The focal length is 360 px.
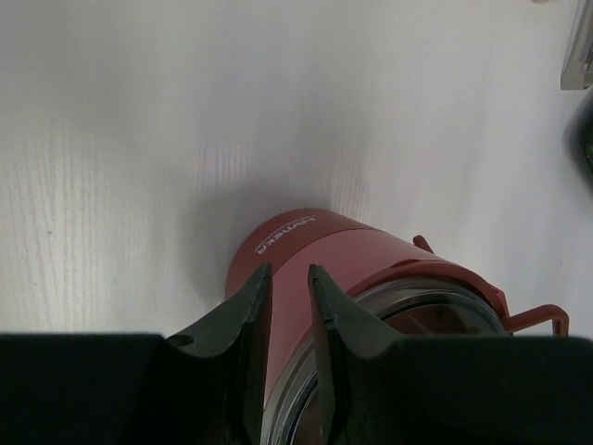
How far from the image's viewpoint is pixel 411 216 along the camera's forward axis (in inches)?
14.87

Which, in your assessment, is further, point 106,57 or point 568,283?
point 568,283

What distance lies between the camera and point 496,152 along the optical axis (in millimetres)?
401

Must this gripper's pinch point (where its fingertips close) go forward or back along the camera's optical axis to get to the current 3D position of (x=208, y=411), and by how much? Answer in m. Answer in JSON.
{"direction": "back", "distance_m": 0.094}

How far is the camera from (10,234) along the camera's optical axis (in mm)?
249

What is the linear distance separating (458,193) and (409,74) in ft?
0.46

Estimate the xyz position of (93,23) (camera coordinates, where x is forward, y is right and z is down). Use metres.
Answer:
(0.238, -0.137, -0.135)

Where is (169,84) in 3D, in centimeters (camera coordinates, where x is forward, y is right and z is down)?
(26.4, -9.5, -10.4)

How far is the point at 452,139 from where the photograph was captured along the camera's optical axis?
37.4 cm

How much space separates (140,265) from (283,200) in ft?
0.43

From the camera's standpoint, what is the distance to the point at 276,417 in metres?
0.15

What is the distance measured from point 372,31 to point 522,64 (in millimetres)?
191

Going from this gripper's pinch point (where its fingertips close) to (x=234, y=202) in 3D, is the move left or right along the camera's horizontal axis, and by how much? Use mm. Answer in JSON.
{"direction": "left", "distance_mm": 51}

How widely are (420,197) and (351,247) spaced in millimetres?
201

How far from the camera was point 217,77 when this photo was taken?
27.5 centimetres

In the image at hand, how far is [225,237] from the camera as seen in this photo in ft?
1.01

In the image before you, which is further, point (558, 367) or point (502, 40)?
point (502, 40)

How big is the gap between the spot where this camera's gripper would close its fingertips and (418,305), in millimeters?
61

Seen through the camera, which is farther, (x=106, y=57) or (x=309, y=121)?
(x=309, y=121)

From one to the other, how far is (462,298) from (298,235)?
0.361 feet

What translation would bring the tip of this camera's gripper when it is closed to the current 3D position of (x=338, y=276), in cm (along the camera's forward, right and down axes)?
(3.1, 2.2, 0.6)

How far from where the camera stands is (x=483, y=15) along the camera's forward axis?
35.1 cm

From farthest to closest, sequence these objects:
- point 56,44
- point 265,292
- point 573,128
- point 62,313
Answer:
point 573,128, point 62,313, point 56,44, point 265,292

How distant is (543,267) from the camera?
0.48 meters

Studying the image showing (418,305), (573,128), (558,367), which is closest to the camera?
(558,367)

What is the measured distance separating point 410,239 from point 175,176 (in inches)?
9.66

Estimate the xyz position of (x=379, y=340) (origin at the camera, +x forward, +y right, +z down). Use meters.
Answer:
(0.073, 0.017, 0.023)
